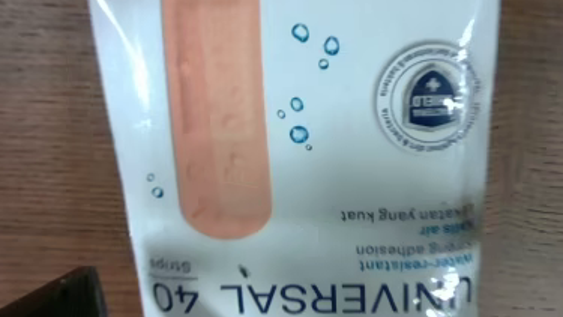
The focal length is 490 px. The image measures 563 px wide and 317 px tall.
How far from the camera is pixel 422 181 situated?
99 millimetres

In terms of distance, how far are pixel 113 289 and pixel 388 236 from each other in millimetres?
98

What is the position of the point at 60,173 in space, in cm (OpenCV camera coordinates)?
(-6.3, 0.4, 15.3)

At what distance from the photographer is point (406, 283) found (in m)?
0.107

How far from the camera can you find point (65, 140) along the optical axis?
5.88 inches

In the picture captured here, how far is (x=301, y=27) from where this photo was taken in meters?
0.093

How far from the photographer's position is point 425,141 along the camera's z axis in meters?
0.096

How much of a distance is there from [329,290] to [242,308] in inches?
0.79

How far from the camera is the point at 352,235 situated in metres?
0.104

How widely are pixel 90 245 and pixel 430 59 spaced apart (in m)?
0.118

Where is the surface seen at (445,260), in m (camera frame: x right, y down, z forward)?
(0.036, 0.022, 0.104)

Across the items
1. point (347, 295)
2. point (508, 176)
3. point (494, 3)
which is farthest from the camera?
point (508, 176)

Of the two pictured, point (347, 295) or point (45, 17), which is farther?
point (45, 17)

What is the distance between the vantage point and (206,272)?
0.368 ft

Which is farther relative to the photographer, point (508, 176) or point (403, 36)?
point (508, 176)

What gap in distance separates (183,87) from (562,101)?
10.5 centimetres

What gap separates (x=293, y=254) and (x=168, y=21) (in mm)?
54

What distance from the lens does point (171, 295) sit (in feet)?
0.381

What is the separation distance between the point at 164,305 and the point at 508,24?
0.371ft

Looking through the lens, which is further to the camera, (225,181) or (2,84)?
(2,84)

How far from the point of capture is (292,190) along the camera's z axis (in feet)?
0.338

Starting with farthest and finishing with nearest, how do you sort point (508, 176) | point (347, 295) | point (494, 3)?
point (508, 176) > point (347, 295) > point (494, 3)

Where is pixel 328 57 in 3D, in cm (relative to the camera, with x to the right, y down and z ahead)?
(0.9, -2.0, 9.4)
